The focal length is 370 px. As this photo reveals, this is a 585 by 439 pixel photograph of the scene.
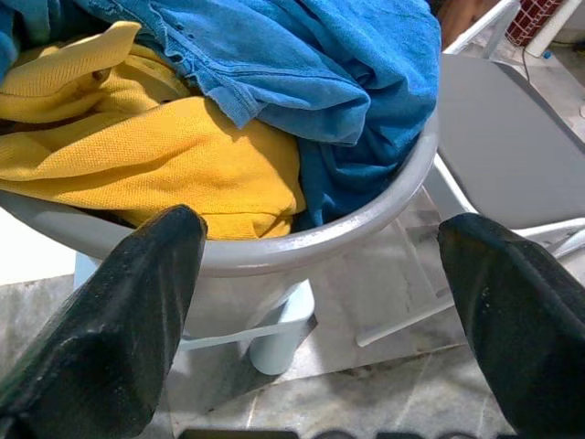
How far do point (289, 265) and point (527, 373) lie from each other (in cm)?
12.7

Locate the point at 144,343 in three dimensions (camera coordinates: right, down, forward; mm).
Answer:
(-27, 24, 68)

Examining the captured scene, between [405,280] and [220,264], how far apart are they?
0.836 metres

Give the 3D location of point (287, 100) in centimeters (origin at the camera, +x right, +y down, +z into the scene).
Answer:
(-0.3, -6.5, 20.2)

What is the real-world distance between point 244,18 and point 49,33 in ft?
0.331

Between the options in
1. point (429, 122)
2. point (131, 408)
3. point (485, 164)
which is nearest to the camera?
point (131, 408)

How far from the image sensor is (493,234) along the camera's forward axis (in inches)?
3.19

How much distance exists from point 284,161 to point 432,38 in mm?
128

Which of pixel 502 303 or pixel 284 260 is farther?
pixel 284 260

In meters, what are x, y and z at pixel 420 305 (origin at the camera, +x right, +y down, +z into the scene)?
(0.317, 0.218, 0.899)

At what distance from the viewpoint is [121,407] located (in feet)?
0.209

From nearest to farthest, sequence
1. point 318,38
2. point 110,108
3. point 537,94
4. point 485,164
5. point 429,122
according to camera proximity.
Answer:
1. point 110,108
2. point 318,38
3. point 429,122
4. point 485,164
5. point 537,94

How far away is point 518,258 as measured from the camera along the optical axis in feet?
0.234

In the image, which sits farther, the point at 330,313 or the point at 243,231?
the point at 330,313

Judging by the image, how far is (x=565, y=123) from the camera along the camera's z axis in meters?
0.703

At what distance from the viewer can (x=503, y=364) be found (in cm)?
7.5

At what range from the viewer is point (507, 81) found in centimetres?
73.7

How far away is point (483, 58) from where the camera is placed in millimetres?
789

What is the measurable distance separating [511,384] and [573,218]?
1.965 ft

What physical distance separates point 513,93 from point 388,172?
62.8cm

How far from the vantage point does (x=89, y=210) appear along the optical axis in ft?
0.560

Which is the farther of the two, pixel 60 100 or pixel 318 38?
pixel 318 38

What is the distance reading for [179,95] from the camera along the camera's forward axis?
0.204m
